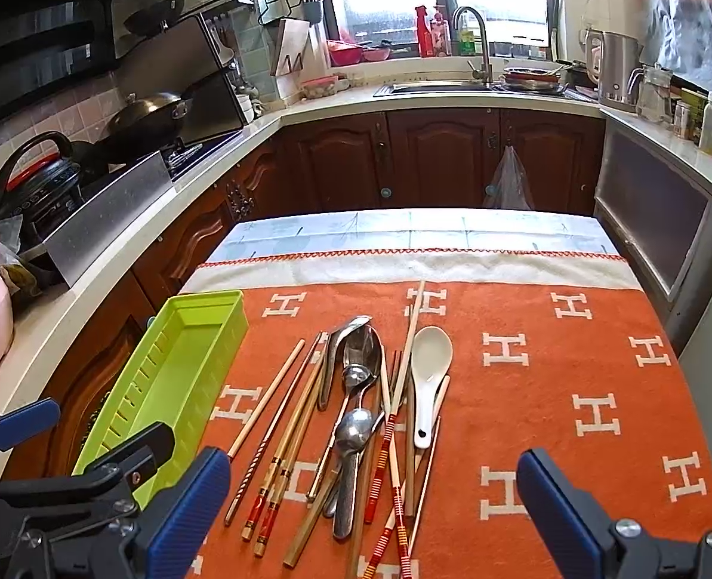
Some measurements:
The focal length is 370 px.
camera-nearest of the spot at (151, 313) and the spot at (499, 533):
spot at (499, 533)
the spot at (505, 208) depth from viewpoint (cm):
116.0
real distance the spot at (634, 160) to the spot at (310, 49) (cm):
130.3
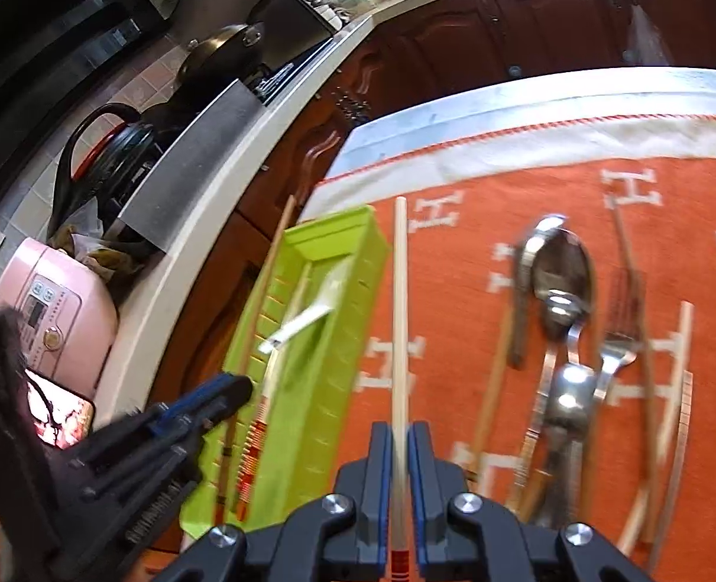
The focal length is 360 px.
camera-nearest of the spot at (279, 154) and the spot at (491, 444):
spot at (491, 444)
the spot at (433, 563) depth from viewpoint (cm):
5.8
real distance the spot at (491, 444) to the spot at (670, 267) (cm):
16.5
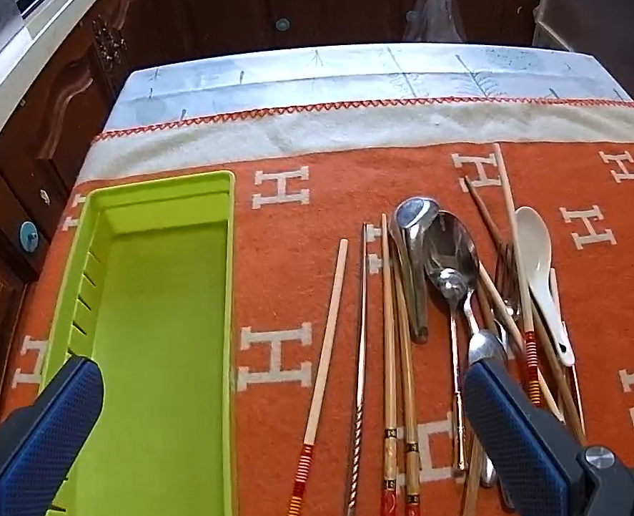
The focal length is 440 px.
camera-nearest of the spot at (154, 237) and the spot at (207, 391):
spot at (207, 391)
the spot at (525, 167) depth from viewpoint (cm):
36.7
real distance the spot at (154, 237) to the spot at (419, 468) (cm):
25.5
